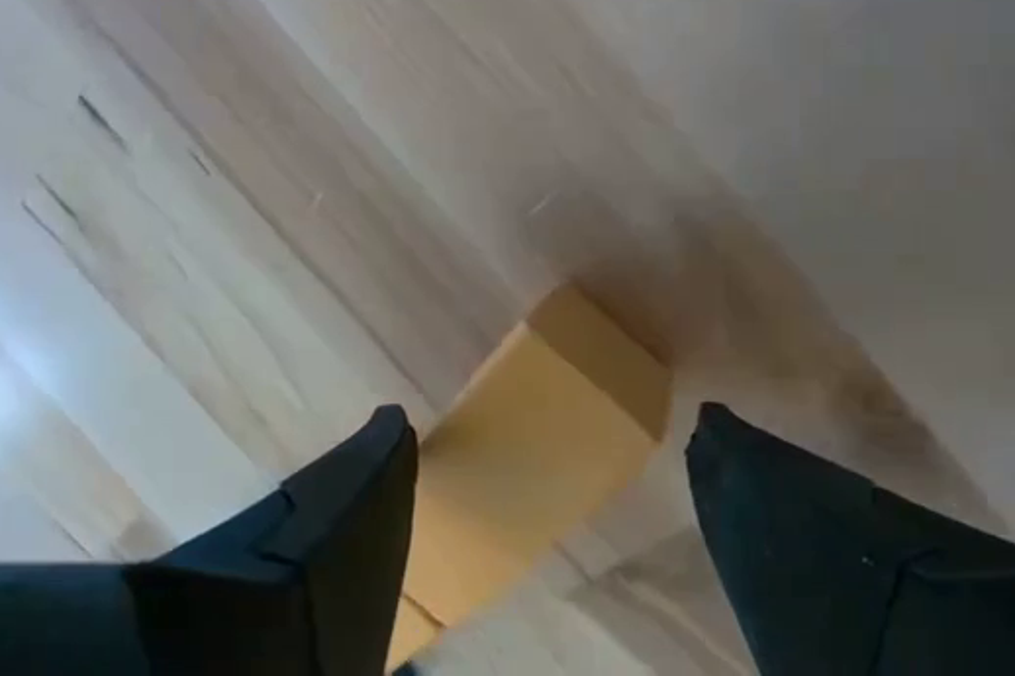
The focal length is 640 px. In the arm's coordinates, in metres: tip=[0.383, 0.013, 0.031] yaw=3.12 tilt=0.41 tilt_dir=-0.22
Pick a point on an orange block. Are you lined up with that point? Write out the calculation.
Orange block: at (533, 451)
Going straight down, the gripper lands at: (550, 439)
Error right in the image ≈ -0.002 m
Error up in the image ≈ -0.001 m
Image right, in the arm's axes = (cos(yaw), sin(yaw)) = (cos(3.12), sin(3.12)) = (-1.000, 0.022)
Image up, in the arm's axes = (-sin(yaw), cos(yaw)) = (-0.022, -1.000)
Move = error right · image right + error up · image up = -0.002 · (-1.000, 0.022) + (-0.001) · (-0.022, -1.000) = (0.002, 0.001) m
Target = tip + move = (0.383, 0.013) + (0.002, 0.001) = (0.385, 0.014) m
Distance to move = √(0.002² + 0.001²) = 0.002 m
Lined up (within 0.02 m)? 0.002 < 0.02, so yes
